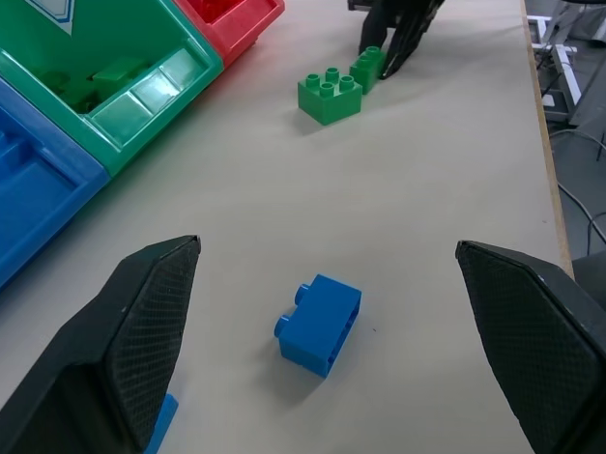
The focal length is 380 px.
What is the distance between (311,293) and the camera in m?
0.15

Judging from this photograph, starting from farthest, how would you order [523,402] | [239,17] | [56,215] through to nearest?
[239,17] → [56,215] → [523,402]

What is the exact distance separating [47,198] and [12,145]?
1.04 inches

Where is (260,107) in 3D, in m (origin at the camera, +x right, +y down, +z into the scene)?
(-0.031, -0.087, 0.277)

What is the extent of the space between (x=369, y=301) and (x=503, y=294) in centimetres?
8.1

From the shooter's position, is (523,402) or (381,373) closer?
(523,402)

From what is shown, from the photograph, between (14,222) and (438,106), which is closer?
(14,222)

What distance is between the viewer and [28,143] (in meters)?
0.17

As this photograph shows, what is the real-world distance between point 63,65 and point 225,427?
291 millimetres

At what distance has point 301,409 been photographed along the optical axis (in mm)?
130

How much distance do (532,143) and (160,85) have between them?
227 millimetres

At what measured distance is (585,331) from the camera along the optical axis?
61mm

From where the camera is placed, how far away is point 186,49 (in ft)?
0.82

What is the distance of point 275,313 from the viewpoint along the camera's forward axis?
15.7cm

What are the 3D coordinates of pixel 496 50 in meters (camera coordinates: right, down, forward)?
(0.165, -0.151, 0.323)

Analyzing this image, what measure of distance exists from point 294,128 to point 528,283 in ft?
0.67

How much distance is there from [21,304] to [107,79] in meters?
0.16

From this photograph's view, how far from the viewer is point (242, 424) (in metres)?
0.13

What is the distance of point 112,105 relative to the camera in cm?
20.2

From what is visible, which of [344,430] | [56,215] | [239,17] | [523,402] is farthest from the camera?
[239,17]

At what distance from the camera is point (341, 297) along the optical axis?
0.486 feet

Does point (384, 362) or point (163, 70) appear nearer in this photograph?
point (384, 362)

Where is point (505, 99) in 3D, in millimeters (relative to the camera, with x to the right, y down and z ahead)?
(144, -91, 268)
